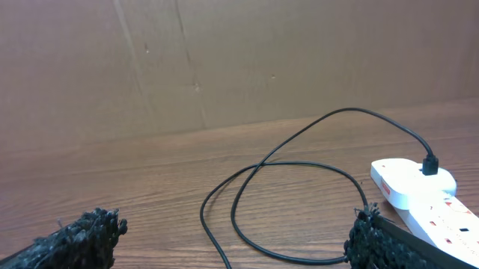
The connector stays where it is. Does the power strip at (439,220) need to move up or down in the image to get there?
up
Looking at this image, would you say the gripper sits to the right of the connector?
nope
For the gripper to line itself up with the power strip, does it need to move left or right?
right
